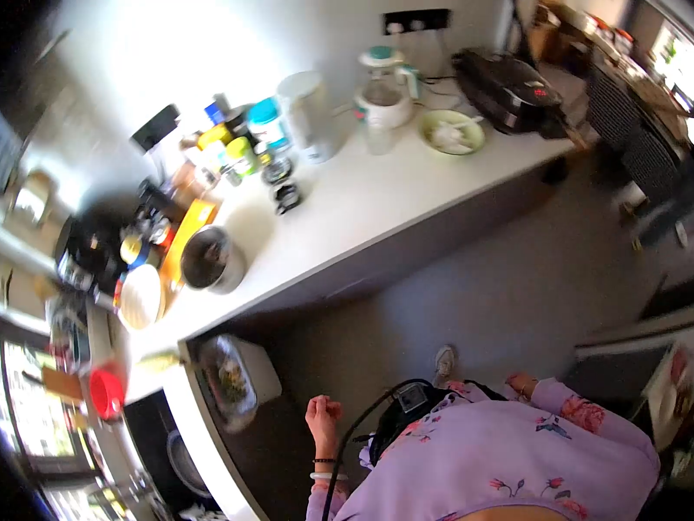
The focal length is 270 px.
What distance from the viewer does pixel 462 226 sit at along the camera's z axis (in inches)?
50.64

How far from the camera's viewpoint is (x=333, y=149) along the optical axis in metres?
0.796

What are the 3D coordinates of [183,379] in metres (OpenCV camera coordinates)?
(-0.493, 0.345, 0.623)

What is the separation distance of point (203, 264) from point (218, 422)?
48.1cm

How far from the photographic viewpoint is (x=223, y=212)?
793 mm

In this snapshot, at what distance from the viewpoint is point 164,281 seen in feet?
2.376

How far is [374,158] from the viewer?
785 mm

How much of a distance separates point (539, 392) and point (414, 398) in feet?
0.778

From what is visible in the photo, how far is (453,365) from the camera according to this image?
4.080 ft

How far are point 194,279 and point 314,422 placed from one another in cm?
51.3

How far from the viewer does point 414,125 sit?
2.348ft

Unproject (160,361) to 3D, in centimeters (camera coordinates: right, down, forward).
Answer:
(-59.2, 30.8, 64.0)

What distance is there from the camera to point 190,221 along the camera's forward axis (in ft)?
2.567

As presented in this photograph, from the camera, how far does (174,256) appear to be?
75.4 centimetres

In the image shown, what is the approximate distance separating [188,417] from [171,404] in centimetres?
7.8

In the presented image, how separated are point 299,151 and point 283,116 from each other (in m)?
0.144

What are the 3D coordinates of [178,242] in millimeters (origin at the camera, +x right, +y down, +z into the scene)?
(-574, -60, 772)
